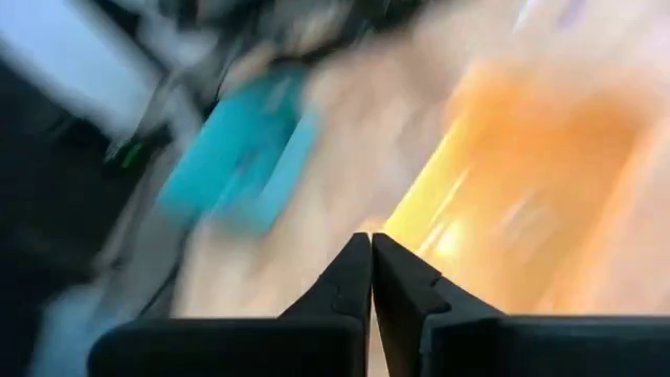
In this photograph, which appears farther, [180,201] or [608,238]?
[180,201]

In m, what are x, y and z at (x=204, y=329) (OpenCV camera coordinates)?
(-0.014, 0.014, 0.034)

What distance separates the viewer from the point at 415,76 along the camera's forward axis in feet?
1.488

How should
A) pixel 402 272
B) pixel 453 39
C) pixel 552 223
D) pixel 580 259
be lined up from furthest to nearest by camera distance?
pixel 453 39
pixel 552 223
pixel 580 259
pixel 402 272

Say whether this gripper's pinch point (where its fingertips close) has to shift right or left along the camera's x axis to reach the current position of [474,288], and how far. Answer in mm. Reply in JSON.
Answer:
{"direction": "right", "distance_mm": 95}

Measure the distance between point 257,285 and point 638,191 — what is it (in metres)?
0.355

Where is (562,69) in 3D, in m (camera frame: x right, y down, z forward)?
(0.231, -0.124, 0.350)

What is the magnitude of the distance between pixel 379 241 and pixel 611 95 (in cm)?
33.6

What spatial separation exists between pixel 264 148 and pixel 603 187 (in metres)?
0.411

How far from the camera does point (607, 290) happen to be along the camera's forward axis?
0.229 m

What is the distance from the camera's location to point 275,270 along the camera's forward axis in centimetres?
37.2

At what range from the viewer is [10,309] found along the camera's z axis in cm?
54.4

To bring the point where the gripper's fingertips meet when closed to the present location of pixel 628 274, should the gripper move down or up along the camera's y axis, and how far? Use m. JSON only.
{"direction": "down", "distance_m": 0.041}

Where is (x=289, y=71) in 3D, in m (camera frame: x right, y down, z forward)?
(-0.092, -0.207, 0.600)

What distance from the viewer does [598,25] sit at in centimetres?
36.2

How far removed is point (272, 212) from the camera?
1.293ft

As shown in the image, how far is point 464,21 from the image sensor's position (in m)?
0.474

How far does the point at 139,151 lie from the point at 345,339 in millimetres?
801

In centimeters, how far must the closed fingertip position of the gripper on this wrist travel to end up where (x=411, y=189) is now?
18.4

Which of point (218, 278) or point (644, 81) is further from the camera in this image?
point (218, 278)

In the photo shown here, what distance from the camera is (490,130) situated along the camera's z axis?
0.320m

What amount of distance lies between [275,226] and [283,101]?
192 millimetres

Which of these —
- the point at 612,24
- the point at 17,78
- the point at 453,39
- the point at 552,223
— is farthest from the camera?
the point at 17,78

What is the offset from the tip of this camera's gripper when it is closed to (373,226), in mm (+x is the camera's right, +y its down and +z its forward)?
(22, 21, 238)

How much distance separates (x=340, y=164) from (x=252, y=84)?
0.610ft

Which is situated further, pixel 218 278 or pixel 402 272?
pixel 218 278

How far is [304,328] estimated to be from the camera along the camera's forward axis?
34 millimetres
